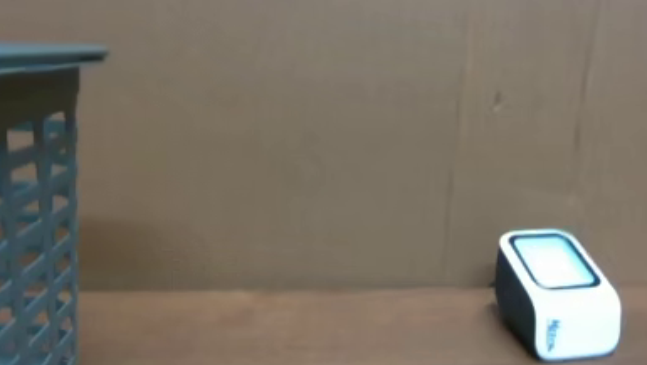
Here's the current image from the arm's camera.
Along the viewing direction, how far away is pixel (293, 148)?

approx. 614mm

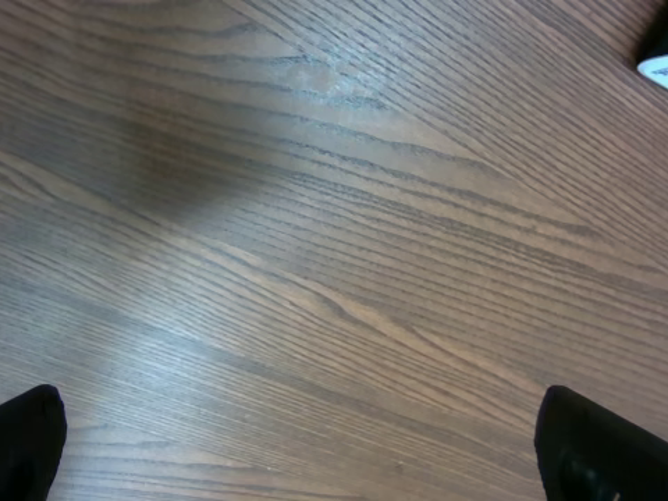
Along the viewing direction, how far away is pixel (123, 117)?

approx. 238mm

